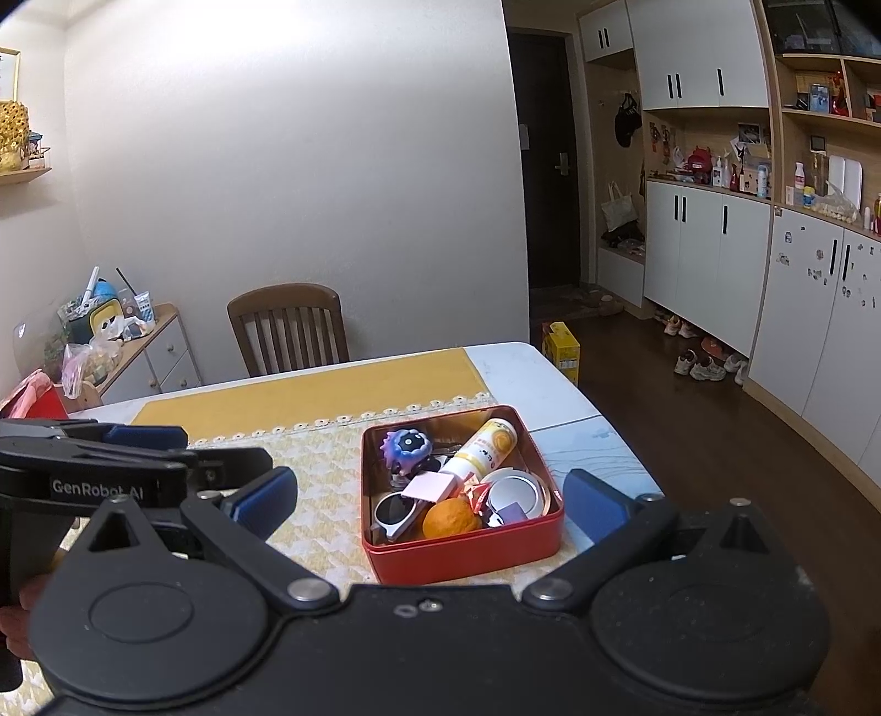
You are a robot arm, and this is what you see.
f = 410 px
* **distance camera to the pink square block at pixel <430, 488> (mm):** 392
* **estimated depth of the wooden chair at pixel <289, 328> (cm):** 131.7
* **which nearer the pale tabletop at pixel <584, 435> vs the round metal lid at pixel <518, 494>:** round metal lid
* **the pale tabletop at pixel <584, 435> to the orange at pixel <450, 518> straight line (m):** 0.249
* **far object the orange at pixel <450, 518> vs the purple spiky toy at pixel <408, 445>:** purple spiky toy
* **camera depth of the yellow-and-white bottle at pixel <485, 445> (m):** 0.432
